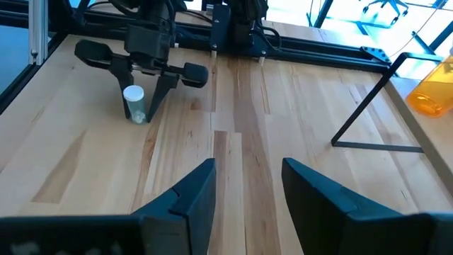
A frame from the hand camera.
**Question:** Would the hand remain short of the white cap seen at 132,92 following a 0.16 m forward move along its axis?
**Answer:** yes

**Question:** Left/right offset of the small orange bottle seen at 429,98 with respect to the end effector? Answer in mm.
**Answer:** right 199

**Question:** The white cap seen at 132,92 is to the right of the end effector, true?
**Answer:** no

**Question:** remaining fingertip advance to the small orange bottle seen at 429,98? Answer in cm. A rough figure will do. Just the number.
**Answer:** 14

